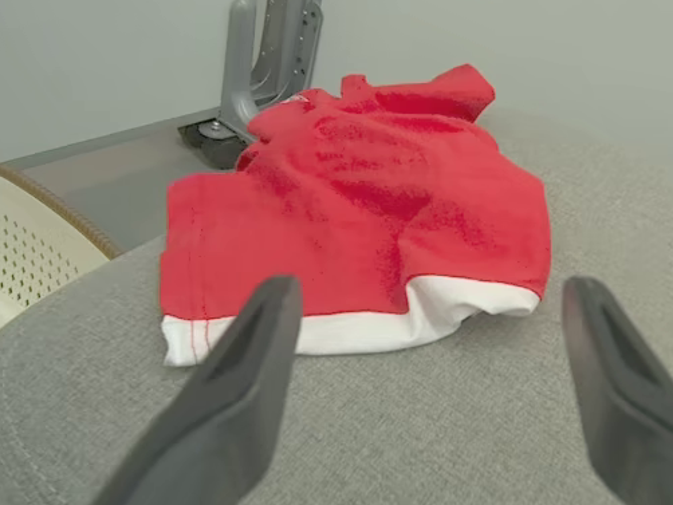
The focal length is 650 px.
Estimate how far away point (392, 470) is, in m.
0.234
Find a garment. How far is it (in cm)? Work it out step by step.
Position in the image: (377, 204)
Endpoints: (167, 231), (545, 198)
Size in the image = sqrt((545 - 167)^2 + (231 - 198)^2) = 379 px
Physical size ≈ 19.0 cm
Distance = focal length * physical size / size in the image = 650 * 19.0 / 379 = 32.6 cm
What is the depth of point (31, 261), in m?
0.659
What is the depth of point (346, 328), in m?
0.274
